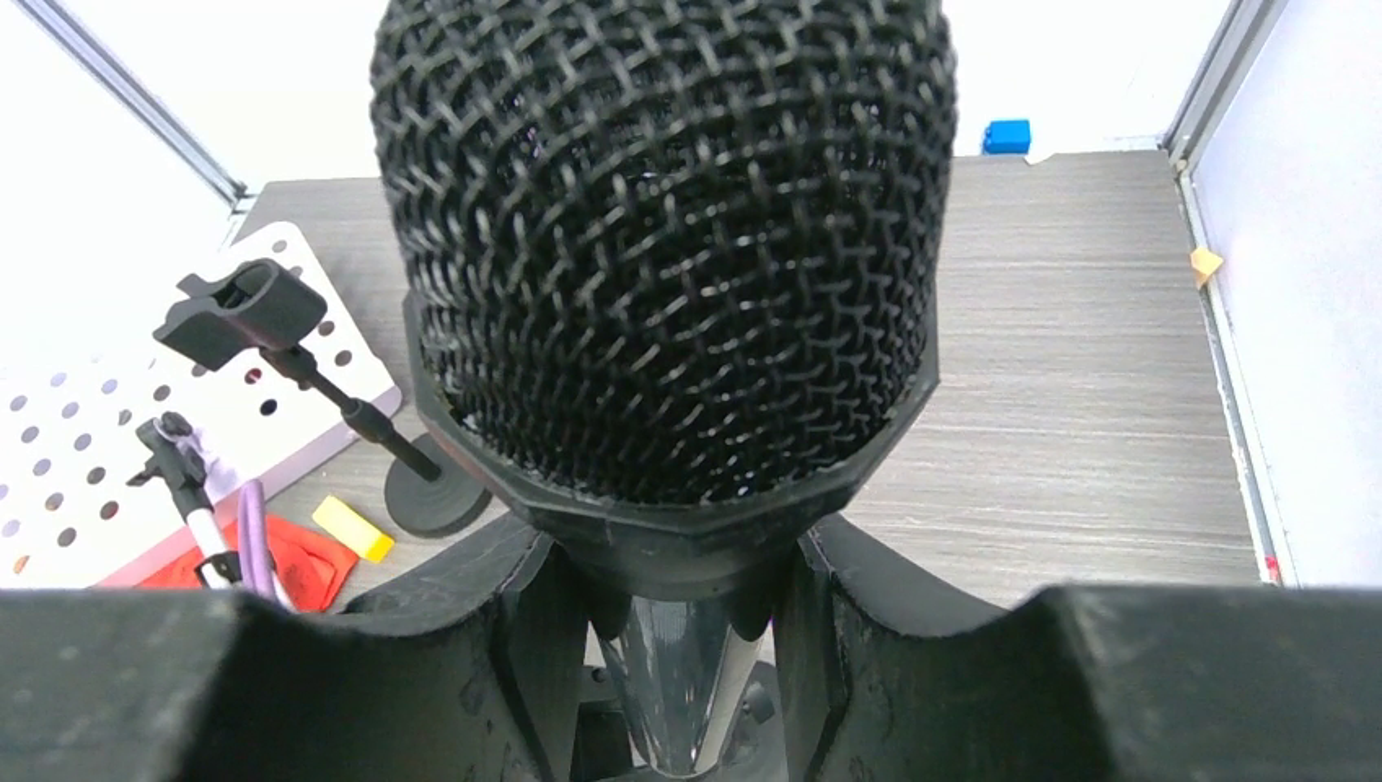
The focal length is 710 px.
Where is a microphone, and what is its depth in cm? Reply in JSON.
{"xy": [664, 162], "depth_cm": 5.7}
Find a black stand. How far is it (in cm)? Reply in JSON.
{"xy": [246, 310], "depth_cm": 40.3}
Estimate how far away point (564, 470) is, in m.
0.073
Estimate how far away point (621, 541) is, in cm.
7.9
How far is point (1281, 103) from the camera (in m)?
0.574
